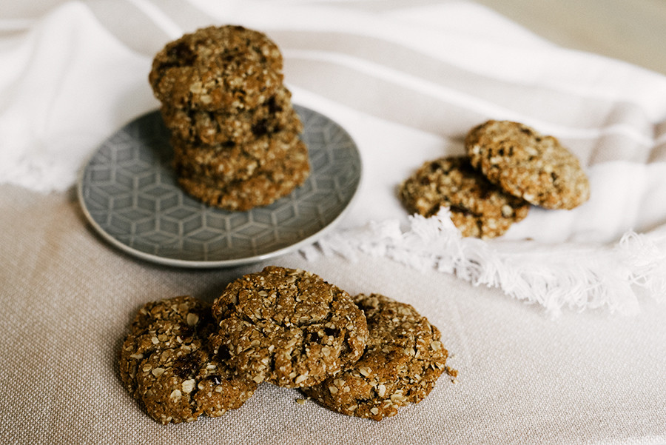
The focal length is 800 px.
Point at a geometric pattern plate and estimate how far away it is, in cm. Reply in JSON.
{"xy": [204, 229], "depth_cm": 44.0}
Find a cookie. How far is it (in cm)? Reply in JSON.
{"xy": [288, 327], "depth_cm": 35.3}
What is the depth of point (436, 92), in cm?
52.8
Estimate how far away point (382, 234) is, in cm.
43.8
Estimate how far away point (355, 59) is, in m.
0.544
